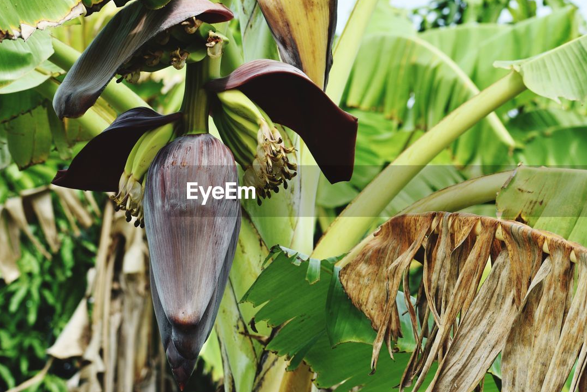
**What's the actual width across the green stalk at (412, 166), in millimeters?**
Around 34 millimeters across.

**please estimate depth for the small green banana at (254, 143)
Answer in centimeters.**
I'd say 90.6 centimeters.

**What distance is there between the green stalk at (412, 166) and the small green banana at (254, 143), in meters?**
About 0.455 meters, straight-line.

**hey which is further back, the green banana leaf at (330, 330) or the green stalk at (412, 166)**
Farther: the green stalk

